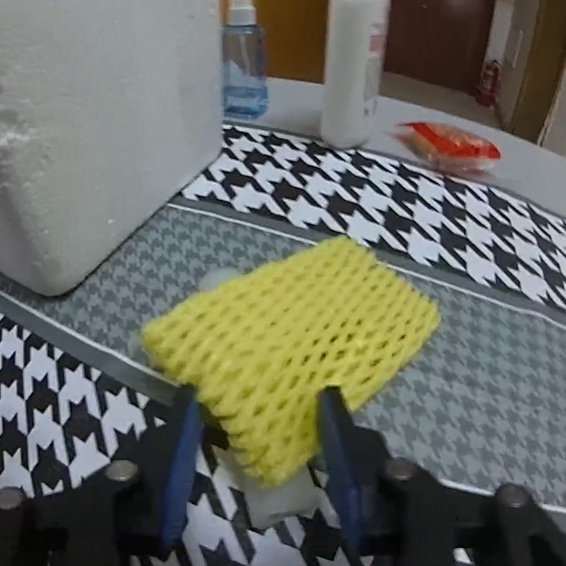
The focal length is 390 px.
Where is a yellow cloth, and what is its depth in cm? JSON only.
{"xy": [320, 317], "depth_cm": 14.3}
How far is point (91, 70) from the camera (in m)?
0.136
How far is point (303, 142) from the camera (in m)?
0.292
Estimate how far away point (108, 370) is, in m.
0.153
